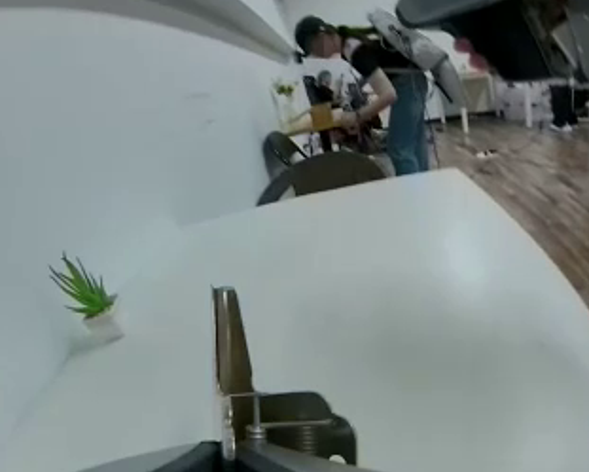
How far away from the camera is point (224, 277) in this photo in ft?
1.320

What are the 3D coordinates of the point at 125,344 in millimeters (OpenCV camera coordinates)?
(-220, 138, 313)

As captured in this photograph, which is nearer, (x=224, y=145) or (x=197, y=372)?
(x=197, y=372)

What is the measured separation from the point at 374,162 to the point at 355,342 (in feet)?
3.489

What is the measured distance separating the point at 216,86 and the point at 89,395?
1.253 m

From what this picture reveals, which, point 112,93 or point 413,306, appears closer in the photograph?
point 413,306

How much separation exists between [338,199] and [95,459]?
53.1 centimetres

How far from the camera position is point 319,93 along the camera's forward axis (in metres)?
4.292

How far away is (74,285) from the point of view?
0.297 metres

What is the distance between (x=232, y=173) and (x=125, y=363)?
937mm

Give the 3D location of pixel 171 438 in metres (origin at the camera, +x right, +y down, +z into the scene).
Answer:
(-0.098, 0.170, 0.184)

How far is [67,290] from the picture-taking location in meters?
0.293

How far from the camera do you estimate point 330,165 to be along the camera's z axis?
4.384ft

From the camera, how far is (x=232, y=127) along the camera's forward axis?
4.078 feet

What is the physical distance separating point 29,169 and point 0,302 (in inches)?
8.30

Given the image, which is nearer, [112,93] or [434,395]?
[434,395]

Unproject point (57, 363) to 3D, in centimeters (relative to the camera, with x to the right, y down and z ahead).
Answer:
(-33.8, 17.2, 29.2)

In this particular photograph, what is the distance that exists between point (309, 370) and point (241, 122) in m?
1.371

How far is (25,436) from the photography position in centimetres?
18.4

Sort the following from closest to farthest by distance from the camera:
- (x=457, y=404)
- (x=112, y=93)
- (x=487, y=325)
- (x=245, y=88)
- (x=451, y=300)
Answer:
1. (x=457, y=404)
2. (x=487, y=325)
3. (x=451, y=300)
4. (x=112, y=93)
5. (x=245, y=88)

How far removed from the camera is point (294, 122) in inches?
78.45

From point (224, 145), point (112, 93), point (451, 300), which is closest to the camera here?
point (451, 300)

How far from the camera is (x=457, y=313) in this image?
248mm
